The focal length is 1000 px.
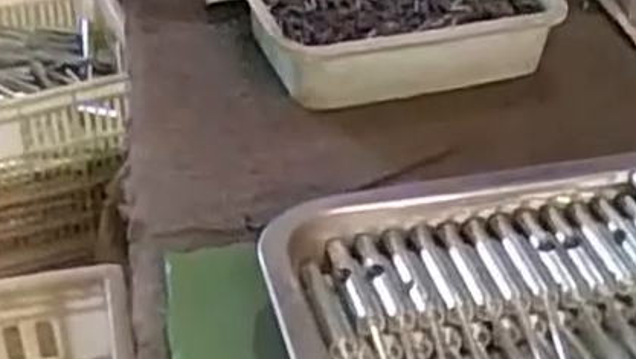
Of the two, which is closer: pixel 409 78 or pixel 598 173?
pixel 598 173

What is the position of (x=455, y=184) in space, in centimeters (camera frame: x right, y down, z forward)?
(6.2, 0.2, 45.4)

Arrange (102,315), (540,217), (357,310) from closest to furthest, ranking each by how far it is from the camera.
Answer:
1. (357,310)
2. (540,217)
3. (102,315)

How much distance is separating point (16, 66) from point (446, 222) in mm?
954

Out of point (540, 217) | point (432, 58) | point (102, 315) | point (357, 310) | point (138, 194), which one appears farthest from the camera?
point (102, 315)

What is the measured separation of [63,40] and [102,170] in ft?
0.74

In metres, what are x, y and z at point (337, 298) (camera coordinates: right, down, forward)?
(0.008, 0.049, 0.412)

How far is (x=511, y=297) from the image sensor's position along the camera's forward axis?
417 mm

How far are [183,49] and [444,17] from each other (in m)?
0.17

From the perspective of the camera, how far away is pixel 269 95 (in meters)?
0.59

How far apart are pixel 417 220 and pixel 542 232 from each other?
0.06 meters

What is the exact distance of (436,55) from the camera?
22.11 inches

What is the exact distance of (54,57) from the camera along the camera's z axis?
130.0 centimetres

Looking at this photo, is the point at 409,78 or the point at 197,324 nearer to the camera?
the point at 197,324

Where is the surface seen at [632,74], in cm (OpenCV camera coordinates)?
(19.3, -6.5, 61.9)

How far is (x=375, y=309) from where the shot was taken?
1.329 ft

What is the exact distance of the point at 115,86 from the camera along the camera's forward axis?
1.16 metres

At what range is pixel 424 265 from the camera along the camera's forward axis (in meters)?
0.42

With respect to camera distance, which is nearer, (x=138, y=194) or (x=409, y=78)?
(x=138, y=194)

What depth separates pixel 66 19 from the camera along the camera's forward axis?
1.32 metres

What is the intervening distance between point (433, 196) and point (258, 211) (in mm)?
89

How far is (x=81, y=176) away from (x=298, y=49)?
2.426ft

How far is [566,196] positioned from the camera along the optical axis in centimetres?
46.9
